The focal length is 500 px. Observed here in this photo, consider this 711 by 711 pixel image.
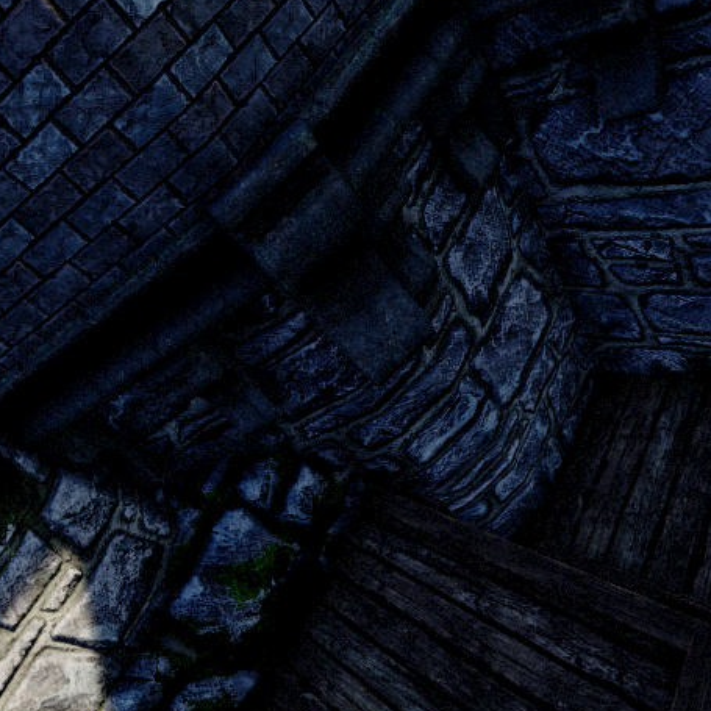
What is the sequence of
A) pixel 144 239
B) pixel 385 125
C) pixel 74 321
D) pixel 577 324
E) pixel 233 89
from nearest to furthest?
pixel 233 89
pixel 144 239
pixel 74 321
pixel 385 125
pixel 577 324

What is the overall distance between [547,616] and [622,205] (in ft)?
9.71

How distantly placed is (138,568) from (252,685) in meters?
1.10

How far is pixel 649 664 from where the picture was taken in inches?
89.7

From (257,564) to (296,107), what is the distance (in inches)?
109

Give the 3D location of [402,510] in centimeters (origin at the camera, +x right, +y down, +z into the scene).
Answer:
(34, 113, 357)

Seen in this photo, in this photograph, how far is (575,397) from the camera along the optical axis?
5.34 metres

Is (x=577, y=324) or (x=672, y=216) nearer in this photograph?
(x=672, y=216)

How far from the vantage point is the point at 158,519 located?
3408 mm

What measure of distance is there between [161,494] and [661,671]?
129 inches

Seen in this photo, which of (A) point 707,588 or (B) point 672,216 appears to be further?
(A) point 707,588

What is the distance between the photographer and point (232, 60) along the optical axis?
74.5 inches

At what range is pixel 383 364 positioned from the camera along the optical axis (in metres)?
2.84

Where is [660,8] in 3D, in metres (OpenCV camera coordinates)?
(1.61, -1.82, 2.73)

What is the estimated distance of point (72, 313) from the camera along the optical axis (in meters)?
2.23

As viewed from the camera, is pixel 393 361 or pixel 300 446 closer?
pixel 393 361

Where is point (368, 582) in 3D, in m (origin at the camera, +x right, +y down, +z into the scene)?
(0.09, 1.59, 3.40)

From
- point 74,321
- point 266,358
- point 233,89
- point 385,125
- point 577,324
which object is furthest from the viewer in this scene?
point 577,324

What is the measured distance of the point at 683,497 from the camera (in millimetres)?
4429

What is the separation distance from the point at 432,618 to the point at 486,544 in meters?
0.56

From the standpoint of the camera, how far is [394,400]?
3.62 metres

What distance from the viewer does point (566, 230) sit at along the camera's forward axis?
4281 millimetres

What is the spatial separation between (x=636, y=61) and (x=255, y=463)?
3449 mm
